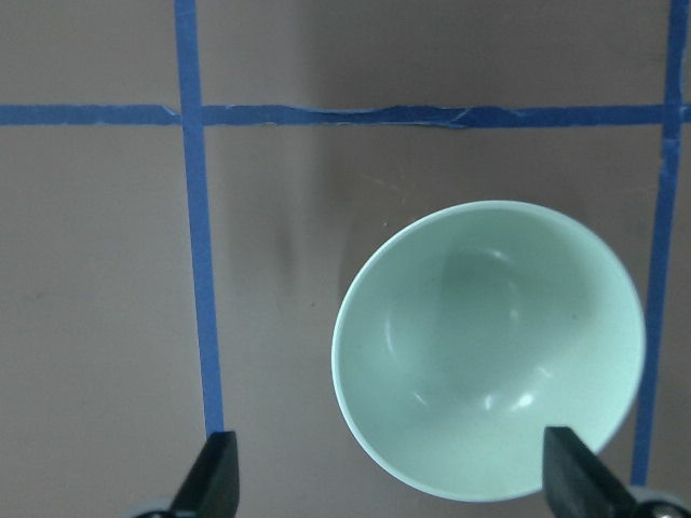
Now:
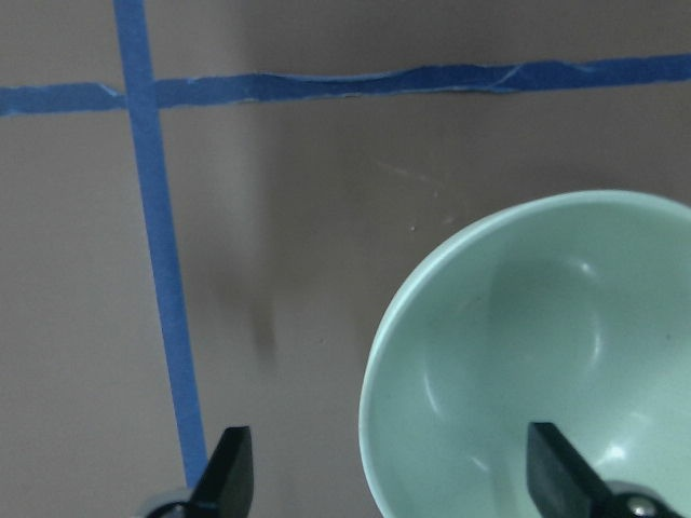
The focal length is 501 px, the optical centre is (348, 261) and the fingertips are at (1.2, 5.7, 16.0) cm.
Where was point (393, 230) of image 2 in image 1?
[370, 224]
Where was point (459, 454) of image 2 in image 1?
[413, 399]
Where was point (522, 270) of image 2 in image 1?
[459, 257]
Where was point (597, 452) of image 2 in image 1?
[515, 401]
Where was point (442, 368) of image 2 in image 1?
[402, 331]
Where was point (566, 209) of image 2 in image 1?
[484, 214]
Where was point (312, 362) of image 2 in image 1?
[306, 320]
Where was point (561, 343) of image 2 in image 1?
[491, 317]
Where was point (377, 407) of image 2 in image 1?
[347, 354]
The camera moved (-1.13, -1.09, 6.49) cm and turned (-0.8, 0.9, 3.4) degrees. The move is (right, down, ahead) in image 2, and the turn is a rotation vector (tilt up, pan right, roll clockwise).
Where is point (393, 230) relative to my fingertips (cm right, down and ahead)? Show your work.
In image 1: (370, 224)
Lens distortion: small
Corrected for the turn = (370, 224) rotated by (0.8, -0.9, -3.4) degrees = (360, 216)
Shift in x = 360 - 393 = -33 px
Pixels from centre = 360 - 348 = 12 px
Depth = (focal length * move right - pixels from centre * move ahead) / shift = (501 * (-1.13) - 12 * 6.49) / (-33) = (-566.13 - 77.88) / (-33) = -644.01 / (-33) = 19.5 cm
Right of the camera = (x - centre x) * depth / focal length = (393 - 348) * 19.5 / 501 = 1.8 cm
Down from the camera = (y - centre y) * depth / focal length = (230 - 261) * 19.5 / 501 = -1.2 cm
Offset = (right, down, depth) - fingertips = (1.8, -1.2, 19.5) - (1.2, 5.7, 16.0) = (0.6, -6.9, 3.5) cm
Would closing now pinch that exact spot? no
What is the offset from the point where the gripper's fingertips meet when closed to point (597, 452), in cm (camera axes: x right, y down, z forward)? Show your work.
In image 1: (515, 401)
Lens distortion: small
Corrected for the turn = (515, 401) rotated by (0.8, -0.9, -3.4) degrees = (513, 383)
Shift in x = 513 - 597 = -84 px
Pixels from centre = 513 - 348 = 165 px
Depth = (focal length * move right - pixels from centre * move ahead) / shift = (501 * (-1.13) - 165 * 6.49) / (-84) = (-566.13 - 1070.85) / (-84) = -1636.98 / (-84) = 19.5 cm
Right of the camera = (x - centre x) * depth / focal length = (597 - 348) * 19.5 / 501 = 9.7 cm
Down from the camera = (y - centre y) * depth / focal length = (452 - 261) * 19.5 / 501 = 7.4 cm
Offset = (right, down, depth) - fingertips = (9.7, 7.4, 19.5) - (1.2, 5.7, 16.0) = (8.5, 1.7, 3.5) cm
Would closing now pinch that exact spot? no
